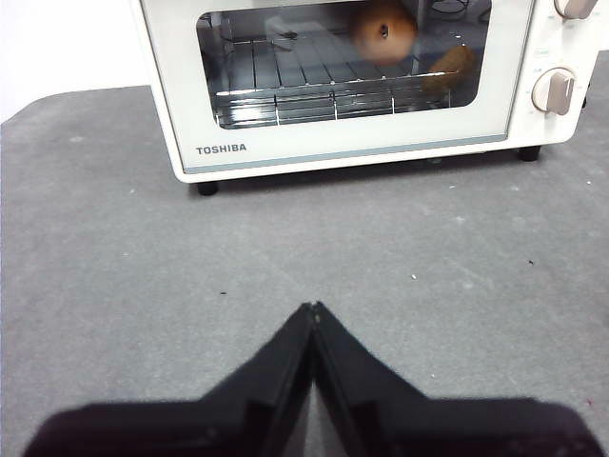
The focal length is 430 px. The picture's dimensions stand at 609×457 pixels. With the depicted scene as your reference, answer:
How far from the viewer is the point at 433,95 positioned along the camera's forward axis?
0.368 m

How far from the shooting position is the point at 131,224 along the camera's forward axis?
0.377 metres

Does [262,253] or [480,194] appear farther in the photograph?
[480,194]

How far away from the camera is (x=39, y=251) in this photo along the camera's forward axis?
1.152ft

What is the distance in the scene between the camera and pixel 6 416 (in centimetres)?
23.0

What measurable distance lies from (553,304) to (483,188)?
14.3 centimetres

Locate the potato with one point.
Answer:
(385, 29)

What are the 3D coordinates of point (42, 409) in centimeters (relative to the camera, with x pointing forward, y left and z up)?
(23.3, 14.5, -9.7)

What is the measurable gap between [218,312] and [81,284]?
0.365 ft

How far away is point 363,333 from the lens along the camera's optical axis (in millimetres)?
263

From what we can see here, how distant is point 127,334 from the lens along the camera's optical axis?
274 mm

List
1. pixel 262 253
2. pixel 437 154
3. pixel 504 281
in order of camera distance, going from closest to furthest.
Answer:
pixel 504 281, pixel 262 253, pixel 437 154

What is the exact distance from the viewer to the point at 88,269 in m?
0.329

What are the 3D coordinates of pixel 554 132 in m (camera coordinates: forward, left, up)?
(0.391, -0.218, 0.087)

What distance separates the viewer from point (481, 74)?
0.357 m

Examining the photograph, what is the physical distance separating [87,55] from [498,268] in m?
0.690

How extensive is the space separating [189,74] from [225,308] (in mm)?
180

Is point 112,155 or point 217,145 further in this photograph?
point 112,155
